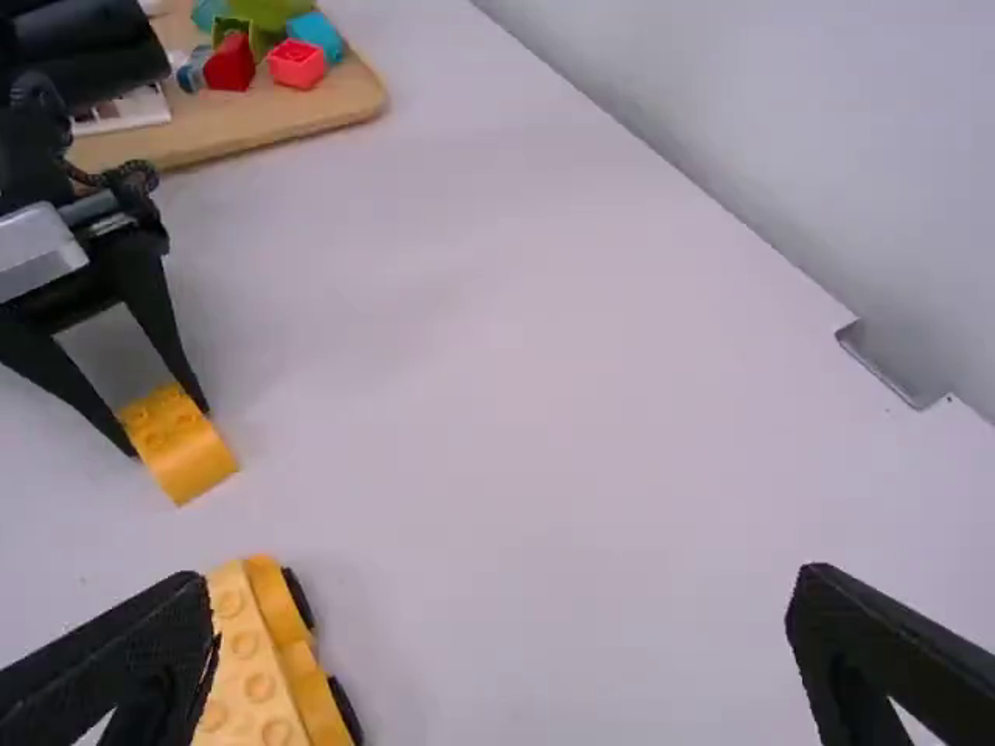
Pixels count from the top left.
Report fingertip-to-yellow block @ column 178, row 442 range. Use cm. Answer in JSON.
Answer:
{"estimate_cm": 23.4}
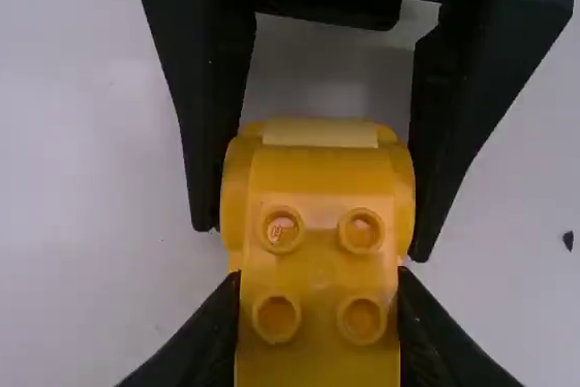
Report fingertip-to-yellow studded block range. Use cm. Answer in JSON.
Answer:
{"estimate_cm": 2.6}
